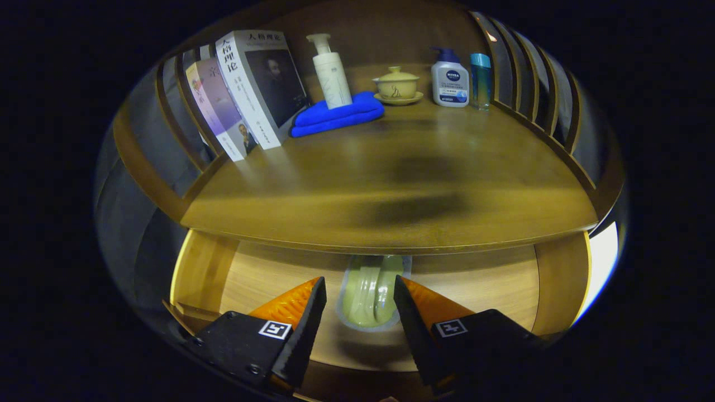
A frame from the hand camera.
i need the depth for the folded blue cloth at 338,116
[a] 302 mm [b] 150 mm [c] 106 mm [d] 213 mm
d

If I'm looking through this camera, how far away is the white pump bottle at 330,72?
[a] 86 mm [b] 58 mm [c] 129 mm [d] 194 mm
d

Distance from the white pump bottle at 330,72 to the wooden countertop at 390,184?
[a] 226 mm [b] 113 mm
a

